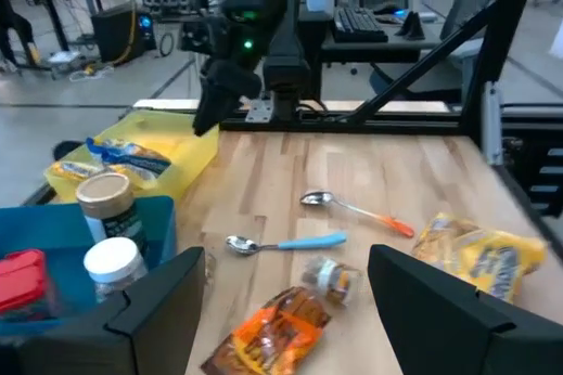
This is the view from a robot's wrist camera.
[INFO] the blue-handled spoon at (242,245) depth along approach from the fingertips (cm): 30.9
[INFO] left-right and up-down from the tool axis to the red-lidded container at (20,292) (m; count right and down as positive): -0.223, 0.131
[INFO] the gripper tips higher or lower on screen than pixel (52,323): higher
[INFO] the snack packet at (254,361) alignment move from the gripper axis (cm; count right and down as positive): -1.2, 19.9
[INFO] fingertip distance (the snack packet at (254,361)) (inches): 10.0
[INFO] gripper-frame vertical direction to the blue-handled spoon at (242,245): down
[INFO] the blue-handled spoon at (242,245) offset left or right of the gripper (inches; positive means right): -1.1
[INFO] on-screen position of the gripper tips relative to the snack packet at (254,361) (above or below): above
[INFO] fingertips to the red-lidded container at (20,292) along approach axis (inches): 6.6
